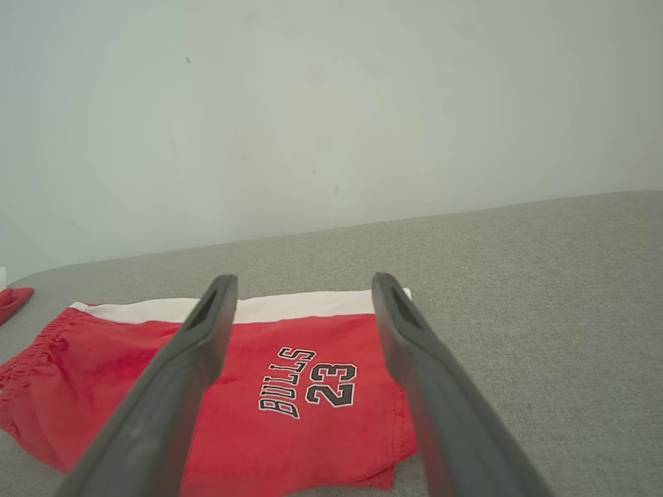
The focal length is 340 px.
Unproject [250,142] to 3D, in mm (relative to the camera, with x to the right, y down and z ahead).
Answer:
(-132, -173, 542)

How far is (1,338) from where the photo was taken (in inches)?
14.45

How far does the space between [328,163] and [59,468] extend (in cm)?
47.6

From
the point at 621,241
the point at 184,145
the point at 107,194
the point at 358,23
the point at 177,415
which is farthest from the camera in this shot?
the point at 107,194

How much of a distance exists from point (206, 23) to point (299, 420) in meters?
0.524

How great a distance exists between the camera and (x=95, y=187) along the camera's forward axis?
621mm

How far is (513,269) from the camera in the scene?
300 millimetres

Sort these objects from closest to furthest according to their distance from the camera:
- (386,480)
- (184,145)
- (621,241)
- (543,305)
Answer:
(386,480) → (543,305) → (621,241) → (184,145)

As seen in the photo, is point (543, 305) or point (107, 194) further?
point (107, 194)

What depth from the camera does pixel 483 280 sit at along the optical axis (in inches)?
11.55

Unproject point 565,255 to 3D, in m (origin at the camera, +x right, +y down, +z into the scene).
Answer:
(0.207, 0.006, 0.306)

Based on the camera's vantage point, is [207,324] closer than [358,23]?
Yes

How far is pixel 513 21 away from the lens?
1.397 ft

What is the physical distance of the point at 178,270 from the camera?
41.6cm

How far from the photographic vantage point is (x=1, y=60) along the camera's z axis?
0.517 meters

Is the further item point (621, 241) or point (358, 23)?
point (358, 23)

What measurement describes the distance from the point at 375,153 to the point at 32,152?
645 mm

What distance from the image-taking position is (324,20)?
0.447 m

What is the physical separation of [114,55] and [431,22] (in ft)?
1.545

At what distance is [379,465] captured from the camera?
16.7 cm

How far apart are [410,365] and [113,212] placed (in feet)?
2.403

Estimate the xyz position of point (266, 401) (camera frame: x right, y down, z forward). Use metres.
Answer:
(-0.040, 0.095, 0.208)

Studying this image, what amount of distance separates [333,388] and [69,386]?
0.189 m
